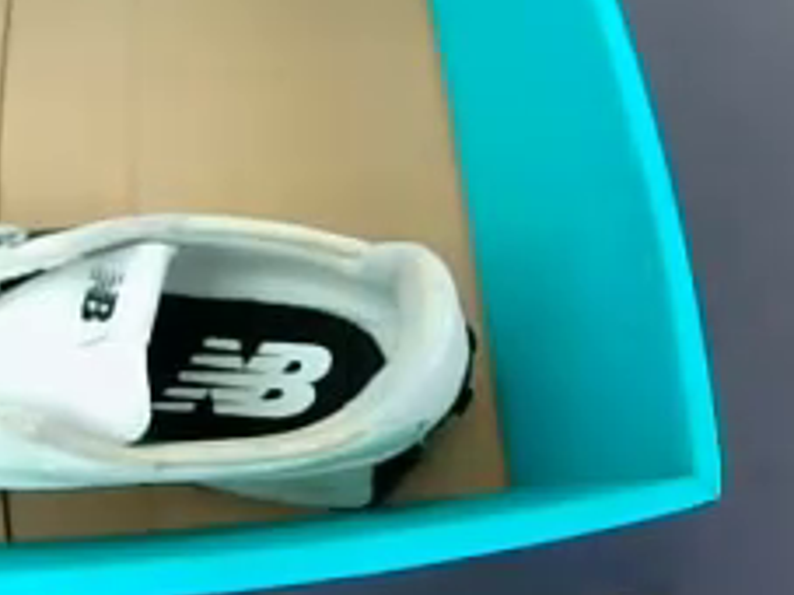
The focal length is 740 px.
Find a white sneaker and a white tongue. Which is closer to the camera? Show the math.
White sneaker: at (257, 358), depth ~ 25.5 cm
White tongue: at (57, 348), depth ~ 18.6 cm
Comparison: 18.6 < 25.5
Answer: white tongue
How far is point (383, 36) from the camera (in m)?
0.332
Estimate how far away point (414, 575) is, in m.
0.295
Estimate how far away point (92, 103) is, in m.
0.304
